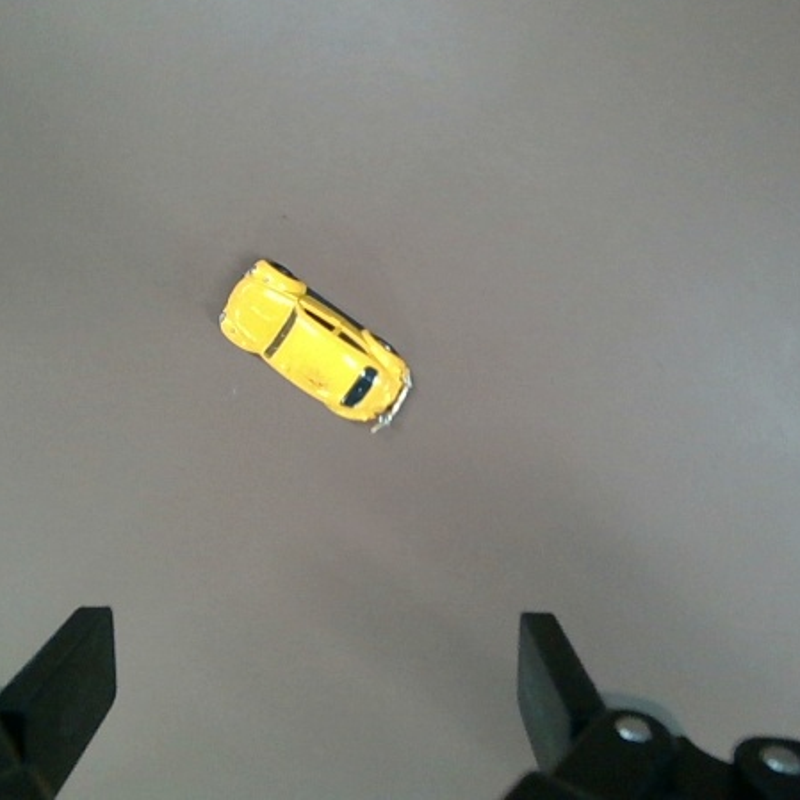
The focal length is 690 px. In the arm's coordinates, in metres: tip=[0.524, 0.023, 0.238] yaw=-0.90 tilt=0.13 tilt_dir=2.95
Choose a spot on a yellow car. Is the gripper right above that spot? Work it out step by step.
Yellow car: pixel (275, 318)
Going straight down, the gripper lands at: (384, 405)
Gap right in the picture ≈ -0.055 m
Gap up in the picture ≈ 0.049 m
Picture right, in the arm's axes = (cos(yaw), sin(yaw)) = (cos(-0.90), sin(-0.90)) = (0.622, -0.783)
Picture up, in the arm's axes = (-sin(yaw), cos(yaw)) = (0.783, 0.622)
Move = gap right × picture right + gap up × picture up = -0.055 × (0.622, -0.783) + 0.049 × (0.783, 0.622) = (0.004, 0.074) m
New position = tip + move = (0.524, 0.023) + (0.004, 0.074) = (0.528, 0.097) m
Distance to move = √(0.004² + 0.074²) = 0.074 m
Lined up (within 0.02 m)? 0.074 ≥ 0.02, so no
